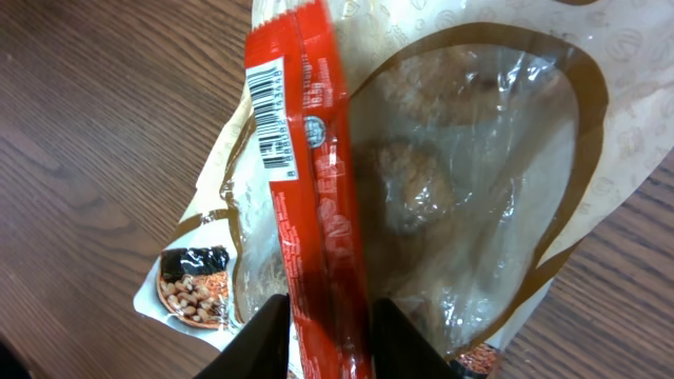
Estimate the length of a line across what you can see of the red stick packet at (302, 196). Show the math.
Actual size ≈ 1.9 cm
Edges: (274, 201), (354, 187)
Apparent size = √((354 - 274)² + (201 - 187)²) = 81 px
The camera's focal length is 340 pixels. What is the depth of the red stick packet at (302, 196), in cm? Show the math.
Distance = focal length × actual size / apparent size = 340 × 1.9 / 81 = 8.0 cm
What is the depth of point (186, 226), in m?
0.142
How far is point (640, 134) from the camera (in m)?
0.080
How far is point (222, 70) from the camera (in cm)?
15.2
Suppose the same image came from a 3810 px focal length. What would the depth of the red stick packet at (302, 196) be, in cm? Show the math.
Distance = focal length × actual size / apparent size = 3810 × 1.9 / 81 = 89.4 cm
